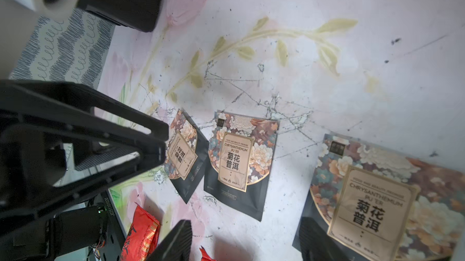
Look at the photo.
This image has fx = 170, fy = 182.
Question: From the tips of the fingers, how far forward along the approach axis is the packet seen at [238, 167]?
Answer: 8.2 centimetres.

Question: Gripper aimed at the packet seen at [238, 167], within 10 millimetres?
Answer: No.

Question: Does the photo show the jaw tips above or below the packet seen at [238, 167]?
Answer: Below.

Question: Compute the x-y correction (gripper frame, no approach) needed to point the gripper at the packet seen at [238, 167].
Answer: 0.7 centimetres to the left, 2.6 centimetres down.

